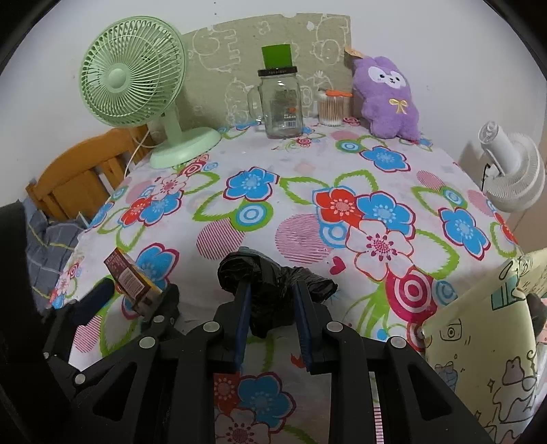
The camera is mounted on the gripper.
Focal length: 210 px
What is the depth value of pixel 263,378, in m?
Somewhere near 0.120 m.
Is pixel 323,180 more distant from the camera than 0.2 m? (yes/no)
yes
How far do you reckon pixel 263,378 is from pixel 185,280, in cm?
Just about 11.5 cm.
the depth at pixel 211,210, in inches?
Estimated at 9.8 in.
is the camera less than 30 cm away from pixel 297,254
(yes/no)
yes
